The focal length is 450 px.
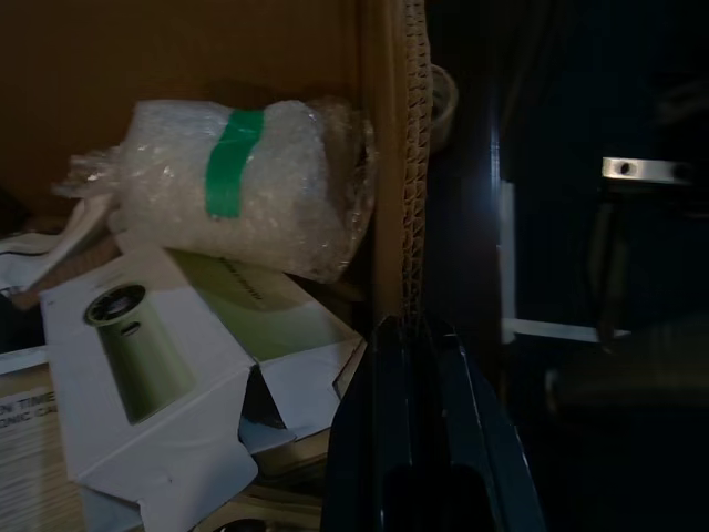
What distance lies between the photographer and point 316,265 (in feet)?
0.600

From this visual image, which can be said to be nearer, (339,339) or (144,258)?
(339,339)

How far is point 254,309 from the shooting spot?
0.162 m

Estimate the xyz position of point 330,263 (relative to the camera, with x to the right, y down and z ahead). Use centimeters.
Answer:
(-1.2, 0.0, 18.3)

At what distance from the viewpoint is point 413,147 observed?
4.00 inches

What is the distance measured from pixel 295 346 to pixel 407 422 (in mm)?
75

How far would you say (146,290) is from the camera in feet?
0.604

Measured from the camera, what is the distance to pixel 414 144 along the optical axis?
10.2 cm

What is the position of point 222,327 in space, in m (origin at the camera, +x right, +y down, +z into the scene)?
(-0.050, 0.023, 0.162)

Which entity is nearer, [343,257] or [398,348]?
[398,348]

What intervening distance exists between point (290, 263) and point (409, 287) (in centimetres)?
9.1

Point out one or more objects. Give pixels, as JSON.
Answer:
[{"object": "green cylinder", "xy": [134, 365]}, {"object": "green tape band", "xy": [226, 178]}]

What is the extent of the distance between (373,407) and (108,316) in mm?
143

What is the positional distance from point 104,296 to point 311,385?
101 millimetres

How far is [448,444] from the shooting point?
68mm

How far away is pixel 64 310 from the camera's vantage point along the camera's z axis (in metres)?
0.184

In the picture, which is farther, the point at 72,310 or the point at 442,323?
the point at 72,310

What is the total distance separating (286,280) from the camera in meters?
0.192
